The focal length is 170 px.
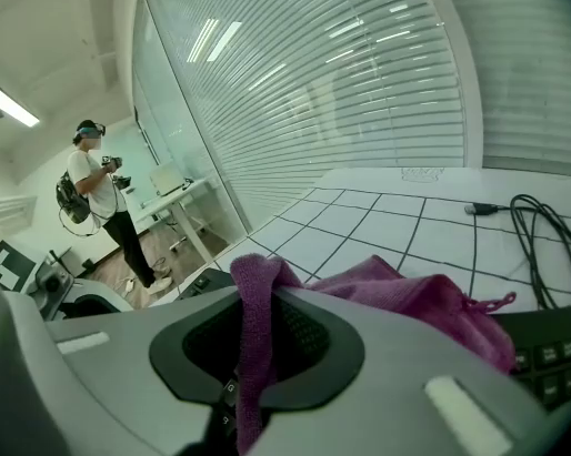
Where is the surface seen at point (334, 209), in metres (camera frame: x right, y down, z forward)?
(0.083, -0.030, 0.280)

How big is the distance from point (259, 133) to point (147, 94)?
5.551 feet

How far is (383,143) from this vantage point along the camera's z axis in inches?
13.53

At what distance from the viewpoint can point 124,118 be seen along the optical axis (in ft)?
6.280

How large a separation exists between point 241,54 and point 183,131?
0.832 meters

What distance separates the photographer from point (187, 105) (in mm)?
712

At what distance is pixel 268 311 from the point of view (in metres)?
0.098

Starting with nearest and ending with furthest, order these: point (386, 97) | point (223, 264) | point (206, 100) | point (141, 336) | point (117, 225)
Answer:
point (141, 336) < point (223, 264) < point (386, 97) < point (206, 100) < point (117, 225)

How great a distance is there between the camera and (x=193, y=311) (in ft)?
0.227

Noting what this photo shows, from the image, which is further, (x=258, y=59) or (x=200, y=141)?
(x=200, y=141)

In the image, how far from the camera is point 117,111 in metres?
1.757

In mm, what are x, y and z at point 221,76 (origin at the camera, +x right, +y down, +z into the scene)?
(-232, -597, 467)

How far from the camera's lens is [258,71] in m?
0.387

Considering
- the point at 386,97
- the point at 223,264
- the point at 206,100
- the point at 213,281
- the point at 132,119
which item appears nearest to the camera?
the point at 213,281

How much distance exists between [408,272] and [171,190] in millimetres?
1680

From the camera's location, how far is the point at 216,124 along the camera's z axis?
0.700 m

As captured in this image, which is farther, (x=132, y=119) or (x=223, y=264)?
(x=132, y=119)

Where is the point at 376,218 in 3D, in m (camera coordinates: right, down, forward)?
(0.126, -0.011, 0.225)

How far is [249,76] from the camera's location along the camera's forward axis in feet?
1.356

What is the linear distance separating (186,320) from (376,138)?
18.05 inches

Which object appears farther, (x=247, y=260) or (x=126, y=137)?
(x=126, y=137)

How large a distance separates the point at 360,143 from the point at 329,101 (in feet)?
0.433

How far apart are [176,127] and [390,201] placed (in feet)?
4.771
